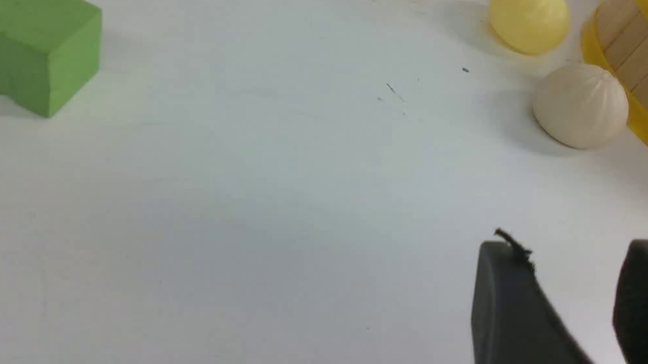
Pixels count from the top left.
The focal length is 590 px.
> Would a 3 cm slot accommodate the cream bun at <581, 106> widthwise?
Nope.
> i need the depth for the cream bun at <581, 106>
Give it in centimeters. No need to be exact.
32 cm.
